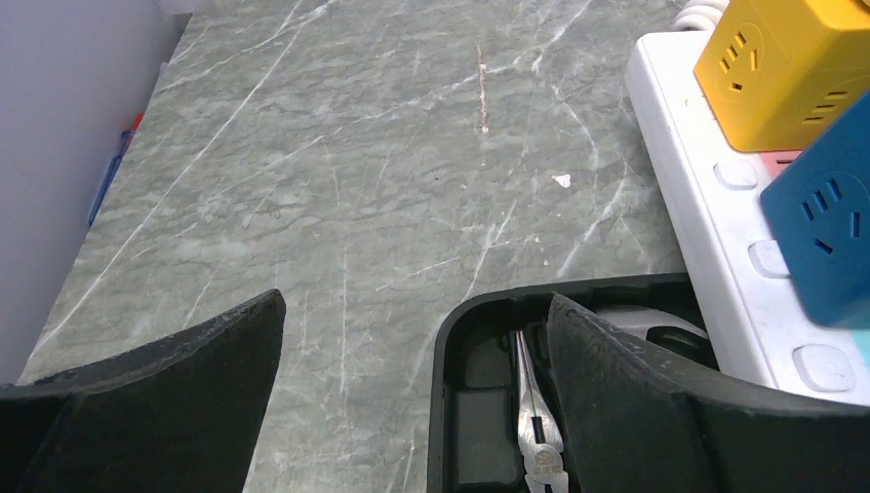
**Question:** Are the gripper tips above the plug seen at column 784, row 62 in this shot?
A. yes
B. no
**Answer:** B

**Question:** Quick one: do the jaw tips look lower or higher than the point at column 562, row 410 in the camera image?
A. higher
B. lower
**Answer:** A

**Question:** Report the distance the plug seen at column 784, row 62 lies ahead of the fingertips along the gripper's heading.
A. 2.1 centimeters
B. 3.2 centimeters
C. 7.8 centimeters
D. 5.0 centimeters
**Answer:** C

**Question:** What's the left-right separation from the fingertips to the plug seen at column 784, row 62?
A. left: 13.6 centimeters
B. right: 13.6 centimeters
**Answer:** B

